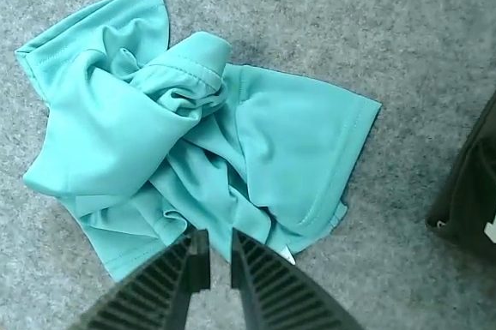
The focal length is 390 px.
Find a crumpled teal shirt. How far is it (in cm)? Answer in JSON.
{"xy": [155, 132], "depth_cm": 21.6}
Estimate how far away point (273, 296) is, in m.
0.098
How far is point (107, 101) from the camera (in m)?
0.220
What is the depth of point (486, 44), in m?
0.266
